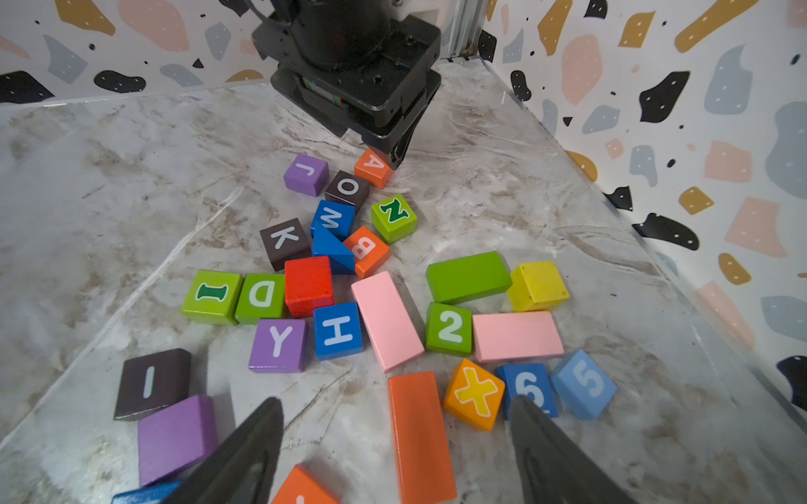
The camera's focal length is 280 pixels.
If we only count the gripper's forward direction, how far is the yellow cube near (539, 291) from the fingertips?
10.4 centimetres
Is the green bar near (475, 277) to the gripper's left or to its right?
right
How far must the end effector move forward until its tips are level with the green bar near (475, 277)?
12.2 centimetres
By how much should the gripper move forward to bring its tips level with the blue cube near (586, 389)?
6.5 centimetres
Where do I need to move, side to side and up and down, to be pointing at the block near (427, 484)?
1.5 centimetres right and 8.2 centimetres down
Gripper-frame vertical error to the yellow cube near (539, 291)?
2.5 centimetres down
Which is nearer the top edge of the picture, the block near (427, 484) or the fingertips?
the fingertips
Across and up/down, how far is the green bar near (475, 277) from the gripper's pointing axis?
5.7 centimetres right and 2.5 centimetres down
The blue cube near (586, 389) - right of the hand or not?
yes
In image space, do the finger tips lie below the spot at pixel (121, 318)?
yes
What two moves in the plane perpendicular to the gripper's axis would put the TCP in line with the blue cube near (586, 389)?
12.1 centimetres right and 6.9 centimetres down
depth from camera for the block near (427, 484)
15.0 centimetres
